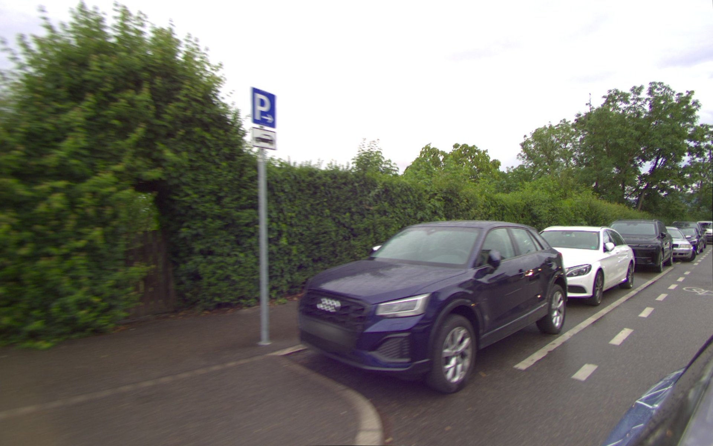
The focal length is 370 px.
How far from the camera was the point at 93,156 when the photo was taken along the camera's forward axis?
177 inches

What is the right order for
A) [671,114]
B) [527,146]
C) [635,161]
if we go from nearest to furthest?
[671,114] → [635,161] → [527,146]

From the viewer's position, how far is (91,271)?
4509mm

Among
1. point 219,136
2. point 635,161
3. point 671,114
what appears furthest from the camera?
point 635,161

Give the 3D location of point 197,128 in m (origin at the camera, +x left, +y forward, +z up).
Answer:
(2.23, 5.31, 1.26)

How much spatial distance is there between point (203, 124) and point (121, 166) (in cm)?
140

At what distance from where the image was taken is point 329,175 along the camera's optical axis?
731cm

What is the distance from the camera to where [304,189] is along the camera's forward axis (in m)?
6.94

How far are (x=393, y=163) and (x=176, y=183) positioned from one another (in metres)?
6.41

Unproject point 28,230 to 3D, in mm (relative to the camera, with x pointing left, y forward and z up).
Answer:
(3573, 4076, -131)

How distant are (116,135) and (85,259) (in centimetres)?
151

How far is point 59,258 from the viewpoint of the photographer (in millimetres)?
4306

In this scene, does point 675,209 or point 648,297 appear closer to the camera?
point 648,297

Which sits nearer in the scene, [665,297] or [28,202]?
[28,202]

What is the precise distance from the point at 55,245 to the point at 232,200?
7.41 ft

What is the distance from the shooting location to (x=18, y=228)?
4.08 meters

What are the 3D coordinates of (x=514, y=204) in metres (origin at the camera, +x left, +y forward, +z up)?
(-5.99, 13.54, 0.50)

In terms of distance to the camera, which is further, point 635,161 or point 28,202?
point 635,161

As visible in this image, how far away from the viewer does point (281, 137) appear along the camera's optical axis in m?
4.61

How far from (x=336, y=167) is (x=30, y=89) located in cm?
463

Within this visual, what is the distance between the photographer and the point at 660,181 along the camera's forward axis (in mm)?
32164

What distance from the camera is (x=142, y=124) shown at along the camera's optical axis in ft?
15.6

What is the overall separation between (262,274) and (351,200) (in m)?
2.38
